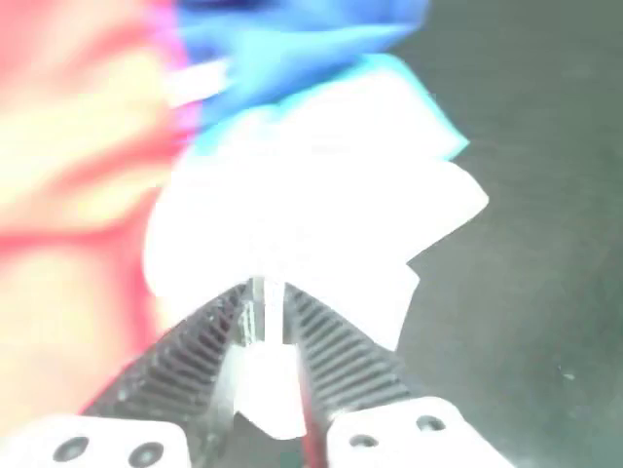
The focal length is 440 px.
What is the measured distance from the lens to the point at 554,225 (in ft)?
0.736

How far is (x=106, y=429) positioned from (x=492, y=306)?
0.206m

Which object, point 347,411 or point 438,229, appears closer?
point 347,411

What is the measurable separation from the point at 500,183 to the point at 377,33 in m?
0.096

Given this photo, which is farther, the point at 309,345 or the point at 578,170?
the point at 578,170

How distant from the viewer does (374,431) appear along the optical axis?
77 mm

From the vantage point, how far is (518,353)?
23.7 cm

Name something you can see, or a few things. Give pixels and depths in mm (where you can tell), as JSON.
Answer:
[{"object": "red shirt", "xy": [68, 146]}, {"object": "blue shirt", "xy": [293, 40], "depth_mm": 209}, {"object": "white shirt", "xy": [311, 224]}]

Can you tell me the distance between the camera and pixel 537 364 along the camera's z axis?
0.778 feet

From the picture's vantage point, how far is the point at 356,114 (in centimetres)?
21.3

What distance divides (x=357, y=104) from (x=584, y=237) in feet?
0.436

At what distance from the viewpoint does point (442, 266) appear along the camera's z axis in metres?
0.231

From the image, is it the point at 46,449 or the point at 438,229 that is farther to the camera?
the point at 438,229

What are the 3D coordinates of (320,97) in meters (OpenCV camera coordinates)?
(0.004, -0.063, 0.213)

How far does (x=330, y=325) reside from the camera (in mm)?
110

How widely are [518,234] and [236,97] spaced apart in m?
0.158

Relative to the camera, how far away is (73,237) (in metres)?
0.205

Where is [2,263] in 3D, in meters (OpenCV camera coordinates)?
(-0.139, 0.015, 0.198)
